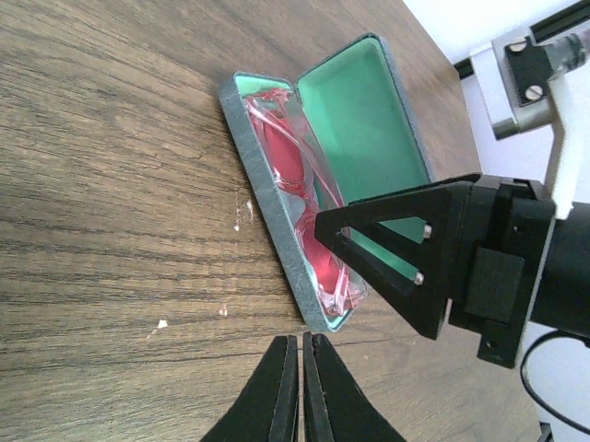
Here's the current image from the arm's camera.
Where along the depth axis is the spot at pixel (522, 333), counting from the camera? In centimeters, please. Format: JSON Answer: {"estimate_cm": 12.7}
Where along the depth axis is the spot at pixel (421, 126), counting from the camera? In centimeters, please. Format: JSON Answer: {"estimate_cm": 50.2}
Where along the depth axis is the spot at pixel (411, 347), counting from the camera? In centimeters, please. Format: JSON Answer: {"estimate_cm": 32.6}
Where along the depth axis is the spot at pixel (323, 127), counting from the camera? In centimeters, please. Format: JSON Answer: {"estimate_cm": 25.1}
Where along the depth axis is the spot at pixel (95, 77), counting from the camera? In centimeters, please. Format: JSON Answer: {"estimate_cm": 16.4}
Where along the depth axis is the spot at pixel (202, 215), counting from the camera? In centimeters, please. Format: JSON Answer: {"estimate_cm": 19.0}
